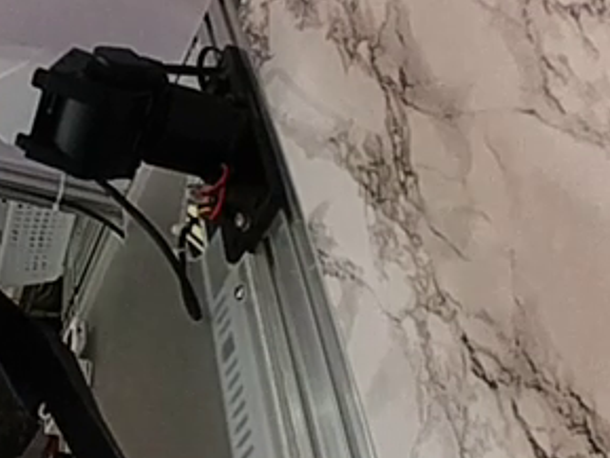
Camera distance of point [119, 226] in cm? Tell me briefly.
The camera is 80.5 centimeters from point [119, 226].
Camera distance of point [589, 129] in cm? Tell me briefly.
The camera is 25.0 centimeters from point [589, 129].
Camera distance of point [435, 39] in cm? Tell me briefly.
The camera is 34.7 centimeters from point [435, 39].
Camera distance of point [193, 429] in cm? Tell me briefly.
The camera is 49.9 centimeters from point [193, 429].
